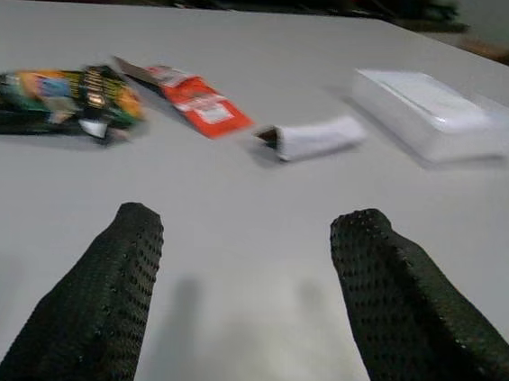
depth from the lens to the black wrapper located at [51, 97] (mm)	246
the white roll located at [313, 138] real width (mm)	24
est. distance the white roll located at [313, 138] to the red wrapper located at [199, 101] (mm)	105
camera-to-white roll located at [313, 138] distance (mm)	277
